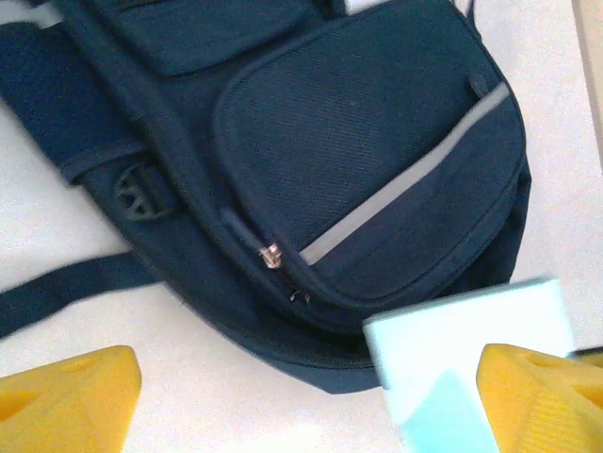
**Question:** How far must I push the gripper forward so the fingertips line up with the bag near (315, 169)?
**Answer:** The bag near (315, 169): 13 centimeters.

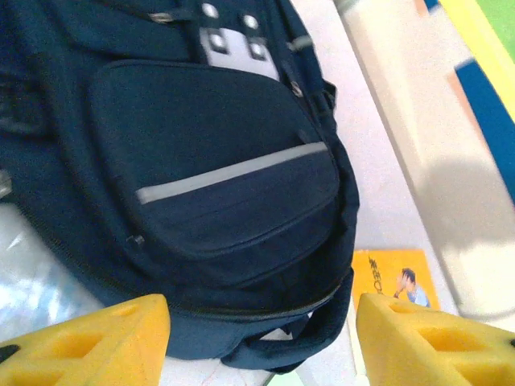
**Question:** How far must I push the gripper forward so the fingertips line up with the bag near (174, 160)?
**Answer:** The bag near (174, 160): 14 centimeters.

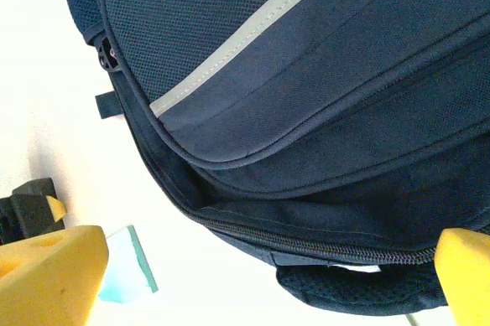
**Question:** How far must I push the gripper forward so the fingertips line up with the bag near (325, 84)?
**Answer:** The bag near (325, 84): 7 centimeters.

